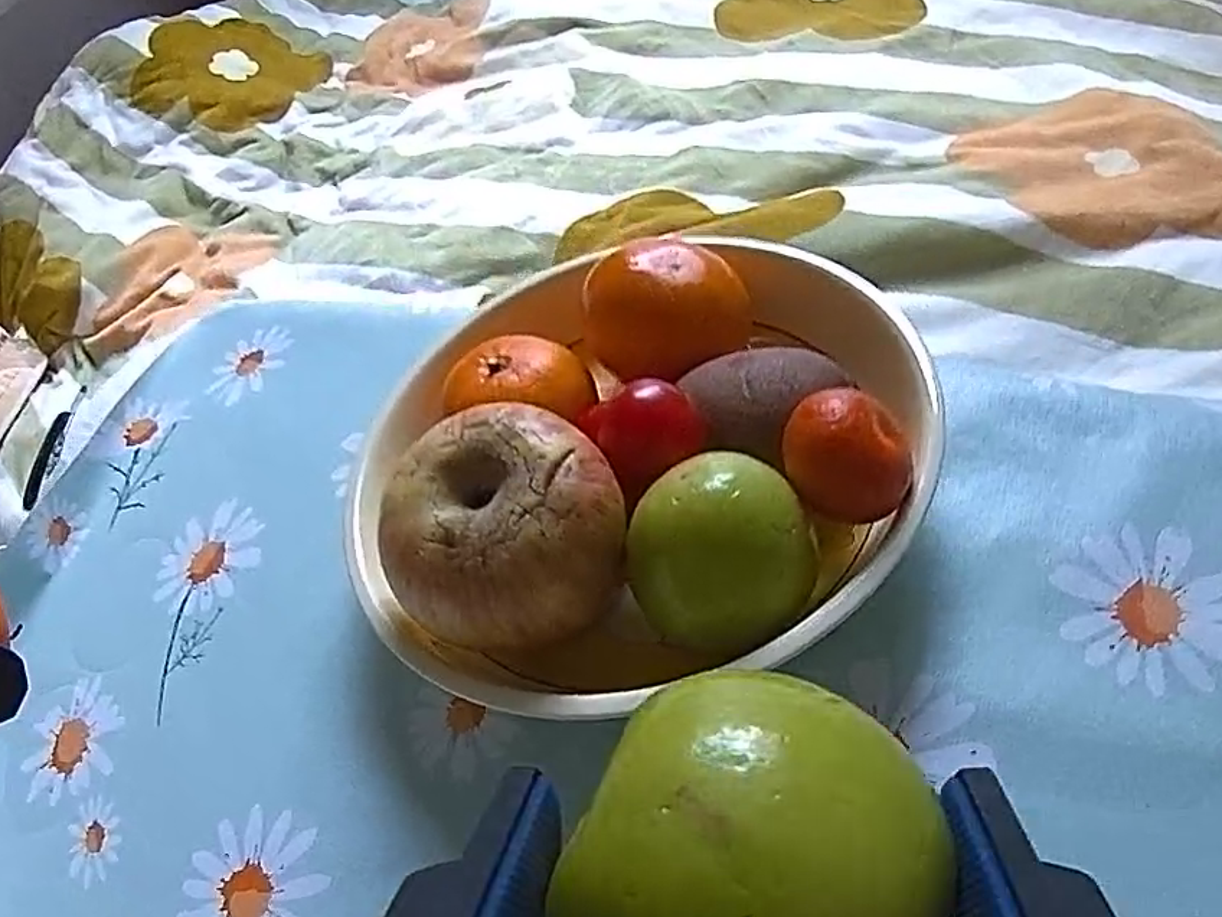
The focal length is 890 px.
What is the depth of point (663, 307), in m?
0.29
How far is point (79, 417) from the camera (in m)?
0.71
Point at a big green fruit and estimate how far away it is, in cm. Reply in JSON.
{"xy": [751, 894], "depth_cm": 8.9}
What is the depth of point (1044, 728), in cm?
23.9
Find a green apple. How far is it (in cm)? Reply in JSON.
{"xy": [719, 537], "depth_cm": 22.7}
